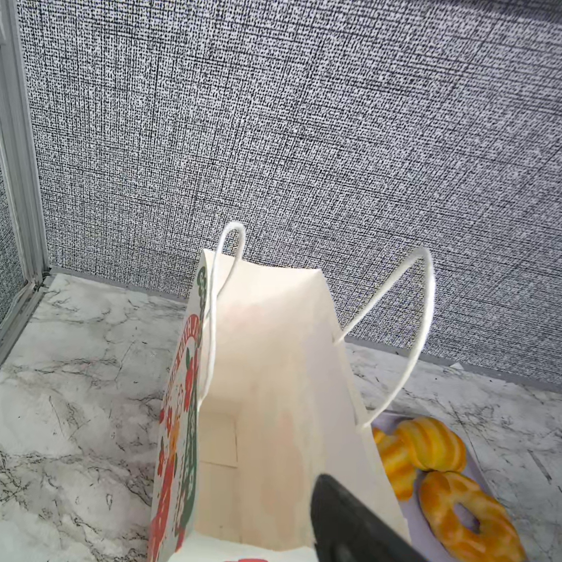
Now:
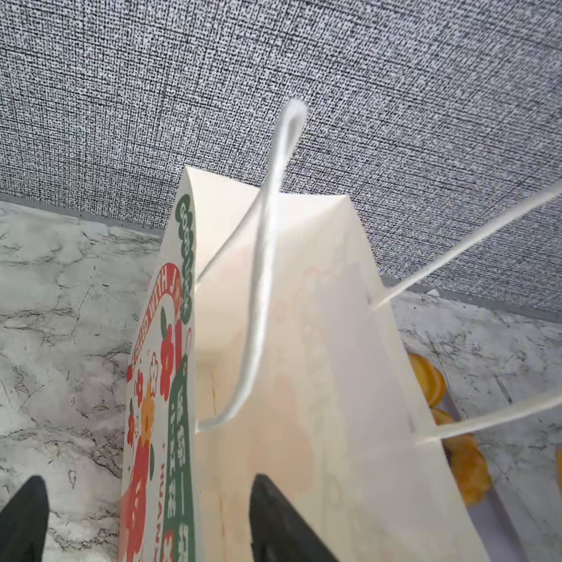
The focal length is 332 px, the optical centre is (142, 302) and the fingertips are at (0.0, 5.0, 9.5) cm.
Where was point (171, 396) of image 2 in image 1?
[190, 411]
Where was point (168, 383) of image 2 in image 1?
[189, 402]
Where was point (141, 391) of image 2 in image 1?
[170, 422]
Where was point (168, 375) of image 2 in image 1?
[189, 395]
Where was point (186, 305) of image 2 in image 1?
[201, 337]
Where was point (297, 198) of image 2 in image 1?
[284, 271]
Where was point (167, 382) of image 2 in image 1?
[188, 400]
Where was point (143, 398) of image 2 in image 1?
[171, 426]
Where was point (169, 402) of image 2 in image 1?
[189, 416]
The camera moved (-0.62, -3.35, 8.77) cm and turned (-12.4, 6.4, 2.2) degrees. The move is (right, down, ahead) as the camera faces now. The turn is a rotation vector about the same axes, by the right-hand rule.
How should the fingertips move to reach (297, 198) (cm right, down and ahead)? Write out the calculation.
In image 1: (284, 271)
Lens distortion: small
With the camera's turn undone = (284, 271) rotated by (12.4, -6.4, -2.2) degrees = (245, 194)
Disparity in x = 245 - 297 = -52 px
Pixels from centre = 245 - 142 = 103 px
Depth = (focal length * move right - pixels from centre * move ahead) / disparity = (332 * (-0.62) - 103 * 8.77) / (-52) = (-205.84 - 903.31) / (-52) = -1109.15 / (-52) = 21.3 cm
Right of the camera ≈ 9.9 cm
Down from the camera ≈ -6.2 cm
Offset = (right, down, depth) - fingertips = (9.9, -6.2, 21.3) - (0.0, 5.0, 9.5) = (9.9, -11.2, 11.8) cm
Between the fingers? no
